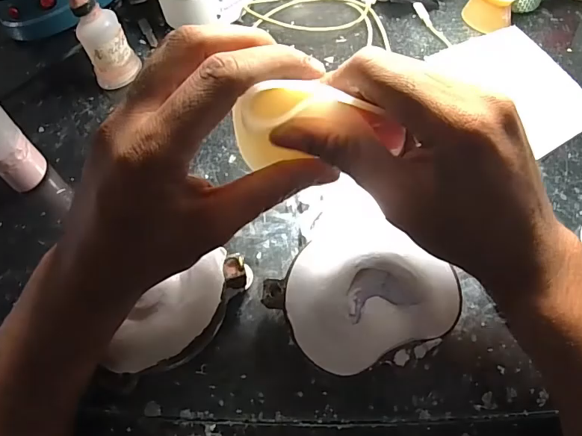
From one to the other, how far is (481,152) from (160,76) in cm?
12.7

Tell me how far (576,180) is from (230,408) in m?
0.317

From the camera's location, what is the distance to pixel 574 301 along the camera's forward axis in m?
0.185

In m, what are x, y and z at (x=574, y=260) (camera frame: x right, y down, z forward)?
(0.139, 0.015, 0.194)

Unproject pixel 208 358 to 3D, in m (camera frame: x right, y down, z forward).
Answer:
(-0.053, 0.088, 0.280)

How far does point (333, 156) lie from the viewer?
0.197 m

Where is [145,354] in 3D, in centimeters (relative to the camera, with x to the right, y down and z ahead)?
(-8.6, 7.8, 25.2)

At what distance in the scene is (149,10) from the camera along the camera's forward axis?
0.434 m

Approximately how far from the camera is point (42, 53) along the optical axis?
1.456ft

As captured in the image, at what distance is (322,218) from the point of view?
0.311m

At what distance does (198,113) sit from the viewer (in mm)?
164

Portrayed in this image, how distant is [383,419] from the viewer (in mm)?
257

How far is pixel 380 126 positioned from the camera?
0.205m

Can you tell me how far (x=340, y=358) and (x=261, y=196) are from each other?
10.5 cm

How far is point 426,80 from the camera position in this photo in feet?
0.565
